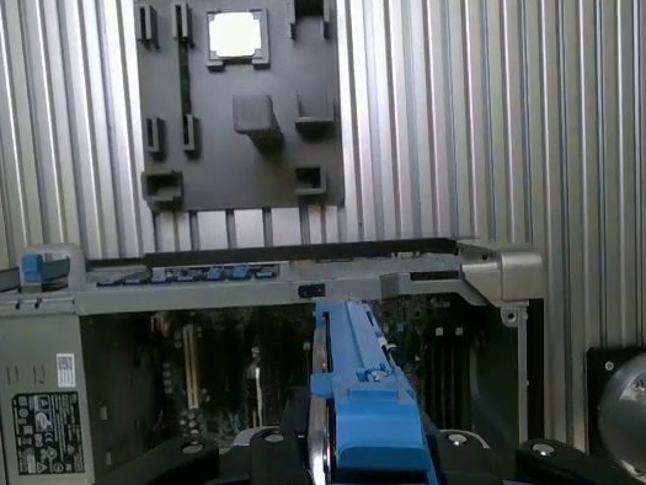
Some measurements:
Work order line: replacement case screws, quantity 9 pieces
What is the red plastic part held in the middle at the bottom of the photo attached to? The plastic part is blue, not red.
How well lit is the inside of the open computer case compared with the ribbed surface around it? The inside of the case is dark and shadowy, while the ribbed surface is much brighter.
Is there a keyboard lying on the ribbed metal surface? No, there is no keyboard in view.
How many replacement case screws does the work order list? The work order lists 9 pieces.
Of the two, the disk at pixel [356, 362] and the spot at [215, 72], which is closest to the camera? disk at pixel [356, 362]
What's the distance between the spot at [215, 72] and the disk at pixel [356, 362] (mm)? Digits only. 433
